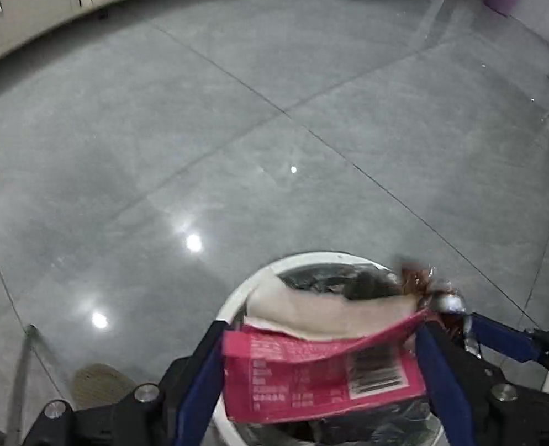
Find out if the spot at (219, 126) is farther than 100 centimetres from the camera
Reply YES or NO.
NO.
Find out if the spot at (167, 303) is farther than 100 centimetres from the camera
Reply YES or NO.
NO.
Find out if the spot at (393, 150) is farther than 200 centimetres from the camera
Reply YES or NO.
NO.
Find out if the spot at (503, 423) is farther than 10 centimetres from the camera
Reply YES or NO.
NO.
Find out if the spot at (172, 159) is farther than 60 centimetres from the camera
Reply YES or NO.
YES.
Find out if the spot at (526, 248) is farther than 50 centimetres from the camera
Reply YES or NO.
YES.
